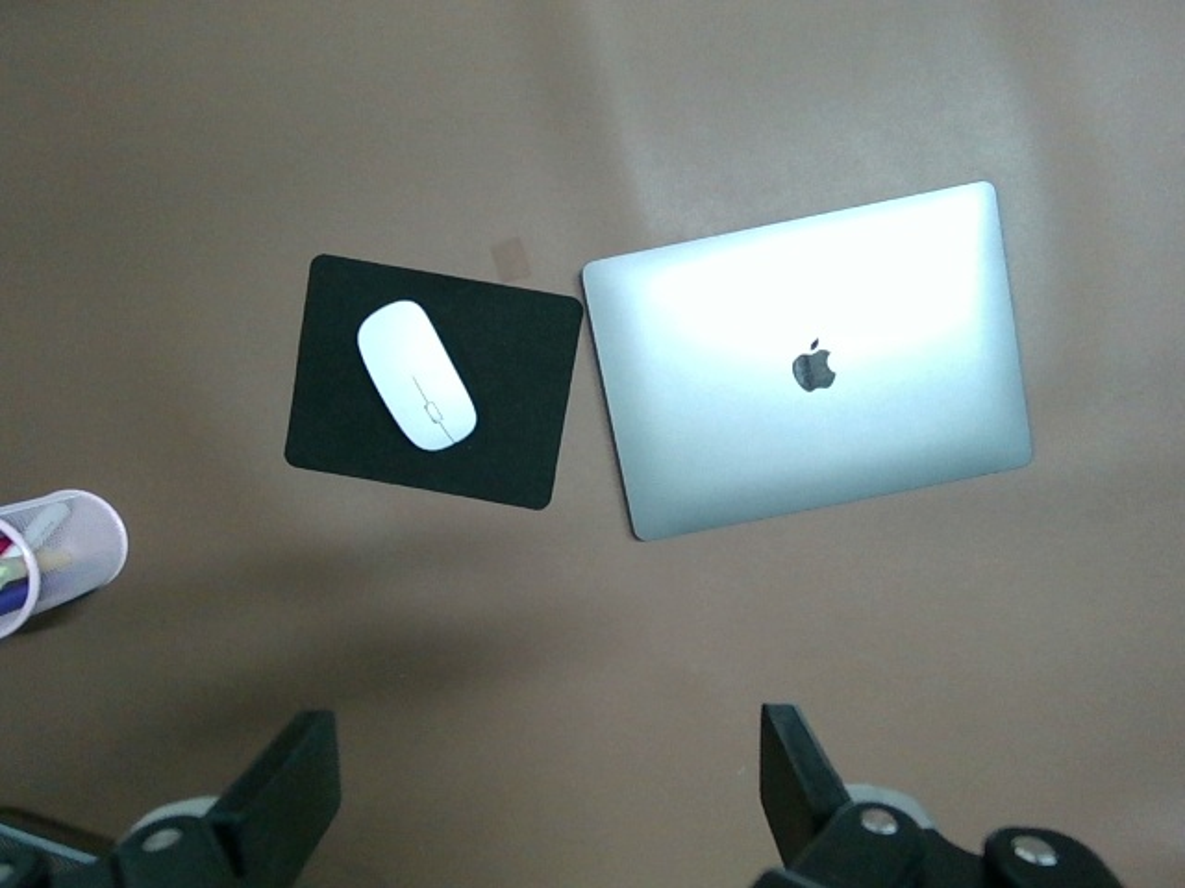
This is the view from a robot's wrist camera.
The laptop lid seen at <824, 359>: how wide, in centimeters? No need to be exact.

21 centimeters

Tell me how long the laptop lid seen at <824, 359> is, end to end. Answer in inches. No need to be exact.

12 inches

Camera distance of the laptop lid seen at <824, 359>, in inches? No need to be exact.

21 inches

